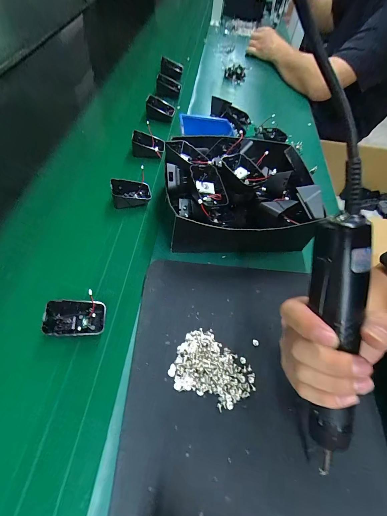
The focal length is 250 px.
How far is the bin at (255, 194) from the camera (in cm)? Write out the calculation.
Edge pixels: (166, 194), (321, 194)
Physical size ~ 26.1 cm
Size in the image = 321 - 166 = 155 px
Distance = focal length * physical size / size in the image = 250 * 26.1 / 155 = 42.1 cm
